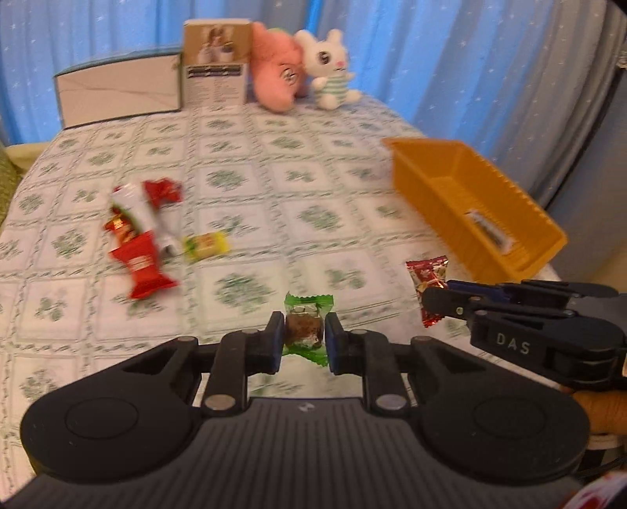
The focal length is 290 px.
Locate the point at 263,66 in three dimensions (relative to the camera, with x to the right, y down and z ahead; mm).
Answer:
(-89, -383, 529)

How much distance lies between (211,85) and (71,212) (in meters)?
0.379

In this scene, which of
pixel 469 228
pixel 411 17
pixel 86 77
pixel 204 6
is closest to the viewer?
pixel 469 228

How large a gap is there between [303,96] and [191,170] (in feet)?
1.301

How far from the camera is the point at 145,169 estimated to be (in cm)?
36.2

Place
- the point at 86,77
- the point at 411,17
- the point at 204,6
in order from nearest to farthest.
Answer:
the point at 86,77, the point at 204,6, the point at 411,17

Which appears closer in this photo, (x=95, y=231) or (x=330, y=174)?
(x=95, y=231)

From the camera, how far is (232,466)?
0.041m

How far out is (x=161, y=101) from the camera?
18.81 inches

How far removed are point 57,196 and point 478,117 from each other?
1245 millimetres

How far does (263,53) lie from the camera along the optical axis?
1.667 feet

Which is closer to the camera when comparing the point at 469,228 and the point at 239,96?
the point at 469,228

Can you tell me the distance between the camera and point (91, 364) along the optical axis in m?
0.183

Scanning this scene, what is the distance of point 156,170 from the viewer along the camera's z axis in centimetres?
36.5

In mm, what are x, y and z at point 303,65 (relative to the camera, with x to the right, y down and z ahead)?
(-4, -388, 536)

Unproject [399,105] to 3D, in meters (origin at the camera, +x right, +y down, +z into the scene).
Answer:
(0.319, -0.487, 0.878)

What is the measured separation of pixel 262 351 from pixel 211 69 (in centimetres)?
57.9

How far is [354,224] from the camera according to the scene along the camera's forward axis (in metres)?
0.353

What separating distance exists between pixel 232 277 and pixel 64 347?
182 millimetres

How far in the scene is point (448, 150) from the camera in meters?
0.455

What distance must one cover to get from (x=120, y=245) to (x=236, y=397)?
271mm

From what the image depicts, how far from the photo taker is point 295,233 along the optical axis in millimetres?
326

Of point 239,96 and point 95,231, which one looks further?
point 239,96
